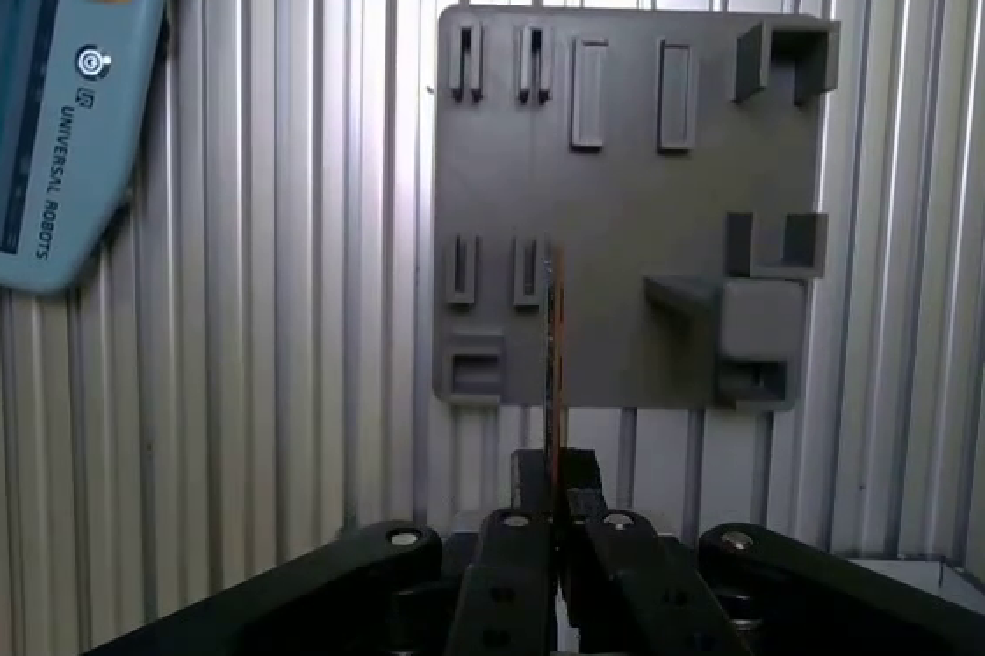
Question: Toward the teach pendant in the image: is the tray at <638, 216> moved up or down?
Answer: up

Question: Is the width of the tray at <638, 216> greater than 0.1 metres?
Answer: Yes

Question: For the tray at <638, 216>, the stationary target, which direction must the teach pendant be moved horizontally in the image?
Answer: right

